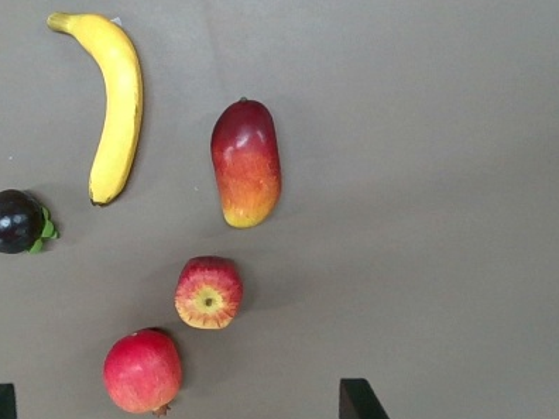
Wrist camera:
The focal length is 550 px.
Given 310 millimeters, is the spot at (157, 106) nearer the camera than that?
no
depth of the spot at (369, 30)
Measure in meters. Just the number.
0.542
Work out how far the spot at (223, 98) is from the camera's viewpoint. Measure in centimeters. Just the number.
54.1
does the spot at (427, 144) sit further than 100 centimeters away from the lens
no
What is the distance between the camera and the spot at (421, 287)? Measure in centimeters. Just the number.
59.6
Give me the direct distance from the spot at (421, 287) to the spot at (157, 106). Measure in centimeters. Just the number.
33.1
